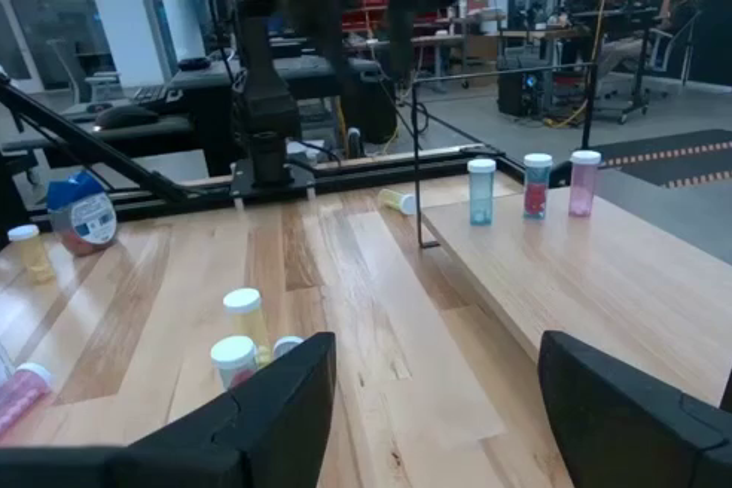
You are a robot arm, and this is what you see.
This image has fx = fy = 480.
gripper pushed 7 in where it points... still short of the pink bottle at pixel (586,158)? Yes.
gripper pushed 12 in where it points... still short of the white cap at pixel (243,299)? No.
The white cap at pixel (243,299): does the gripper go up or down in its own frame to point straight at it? Down.
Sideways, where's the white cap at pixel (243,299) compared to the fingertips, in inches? Left by 4.8 in.
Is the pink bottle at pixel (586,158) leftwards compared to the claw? No.
